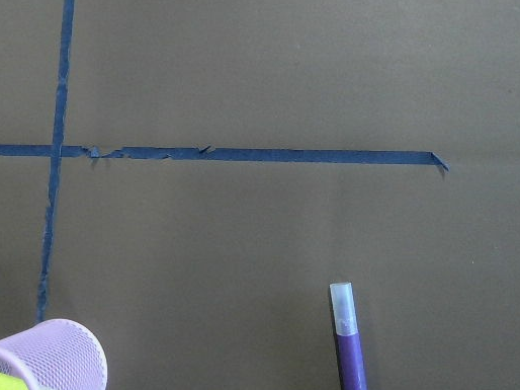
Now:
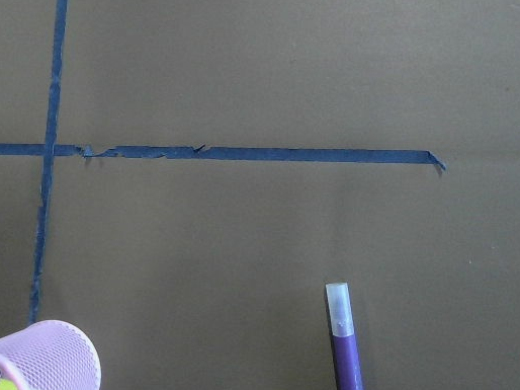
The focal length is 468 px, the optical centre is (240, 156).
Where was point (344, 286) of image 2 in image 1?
[348, 285]
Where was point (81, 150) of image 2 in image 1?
[88, 151]
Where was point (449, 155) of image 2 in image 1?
[452, 156]
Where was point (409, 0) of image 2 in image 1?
[412, 3]
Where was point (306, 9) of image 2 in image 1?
[309, 12]
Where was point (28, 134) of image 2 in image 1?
[36, 135]
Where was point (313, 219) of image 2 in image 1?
[316, 219]
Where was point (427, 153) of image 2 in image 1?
[430, 154]
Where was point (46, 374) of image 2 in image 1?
[54, 372]
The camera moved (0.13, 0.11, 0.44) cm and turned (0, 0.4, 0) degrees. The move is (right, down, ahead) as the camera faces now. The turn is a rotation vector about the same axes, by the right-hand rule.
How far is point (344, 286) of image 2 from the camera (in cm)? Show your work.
Same point in image 1: (348, 285)
Lens distortion: small
Without the rotation = (348, 285) rotated by (0, -0.4, 0) degrees = (345, 285)
Parallax in x = 345 - 344 = 1 px, too small to triangulate
Depth by eye ≈ 33.8 cm
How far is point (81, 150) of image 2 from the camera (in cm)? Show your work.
Same point in image 1: (88, 151)
Lens distortion: small
Without the rotation = (88, 151) rotated by (0, -0.4, 0) degrees = (84, 151)
Parallax in x = 84 - 81 = 3 px, too small to triangulate
Depth by eye ≈ 39.1 cm
